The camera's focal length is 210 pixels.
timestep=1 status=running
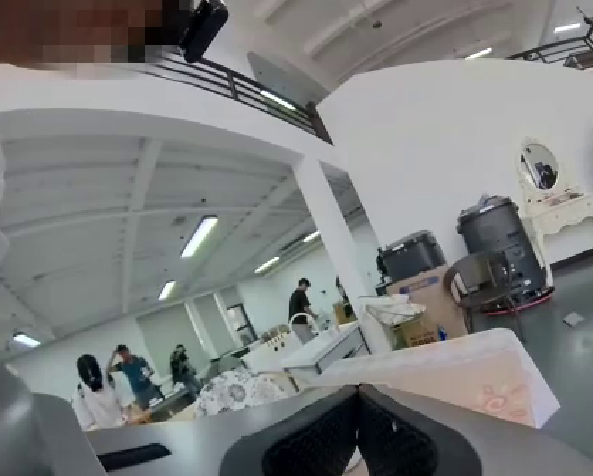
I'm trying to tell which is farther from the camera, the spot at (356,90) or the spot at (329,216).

the spot at (356,90)

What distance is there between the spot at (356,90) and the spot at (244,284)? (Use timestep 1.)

4.59 meters

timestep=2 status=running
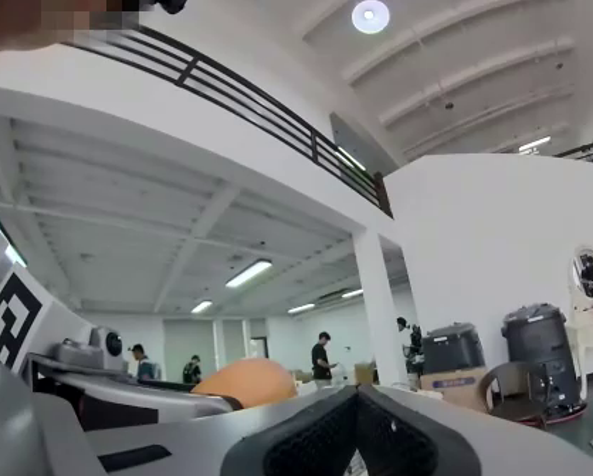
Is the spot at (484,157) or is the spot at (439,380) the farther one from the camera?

the spot at (484,157)

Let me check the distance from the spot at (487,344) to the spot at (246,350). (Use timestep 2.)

4.80 meters

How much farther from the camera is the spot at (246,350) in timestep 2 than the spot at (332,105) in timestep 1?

1.72 meters

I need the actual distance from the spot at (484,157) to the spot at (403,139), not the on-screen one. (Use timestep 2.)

3.45 meters

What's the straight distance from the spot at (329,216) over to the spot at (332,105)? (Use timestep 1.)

1.94 meters

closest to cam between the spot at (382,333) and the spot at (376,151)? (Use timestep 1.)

the spot at (382,333)

